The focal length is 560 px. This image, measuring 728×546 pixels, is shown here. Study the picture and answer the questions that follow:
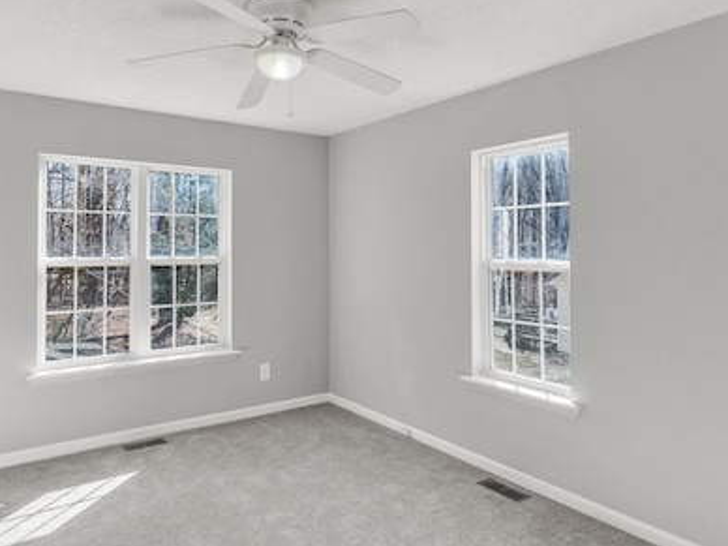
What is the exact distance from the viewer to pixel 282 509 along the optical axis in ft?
10.1

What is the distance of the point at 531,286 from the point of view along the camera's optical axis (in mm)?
3531

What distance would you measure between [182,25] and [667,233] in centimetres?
248

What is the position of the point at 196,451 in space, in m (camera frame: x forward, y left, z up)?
(3.88, 1.17, -1.23)

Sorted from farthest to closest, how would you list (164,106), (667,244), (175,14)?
(164,106) → (667,244) → (175,14)

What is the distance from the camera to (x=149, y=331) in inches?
165

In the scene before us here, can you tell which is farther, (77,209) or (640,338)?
(77,209)

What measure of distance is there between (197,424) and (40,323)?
1.41m

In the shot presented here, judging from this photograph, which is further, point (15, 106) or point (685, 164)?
point (15, 106)

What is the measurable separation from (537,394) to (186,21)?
2.76 meters

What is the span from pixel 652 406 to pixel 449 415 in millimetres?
1428

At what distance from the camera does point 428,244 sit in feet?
13.4

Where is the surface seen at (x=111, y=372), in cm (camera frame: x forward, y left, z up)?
(390, 180, -70)

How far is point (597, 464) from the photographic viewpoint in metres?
3.09

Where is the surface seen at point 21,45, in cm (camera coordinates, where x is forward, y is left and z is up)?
(267, 175, 116)

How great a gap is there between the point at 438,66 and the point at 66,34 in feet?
6.38

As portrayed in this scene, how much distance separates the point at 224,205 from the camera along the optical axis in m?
4.58

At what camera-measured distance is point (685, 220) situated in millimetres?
2700

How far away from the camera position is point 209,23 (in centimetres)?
244

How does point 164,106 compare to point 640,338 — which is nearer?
point 640,338

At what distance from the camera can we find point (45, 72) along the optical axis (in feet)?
10.1

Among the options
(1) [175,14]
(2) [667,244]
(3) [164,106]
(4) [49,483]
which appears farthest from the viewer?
(3) [164,106]

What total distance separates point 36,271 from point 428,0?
302cm
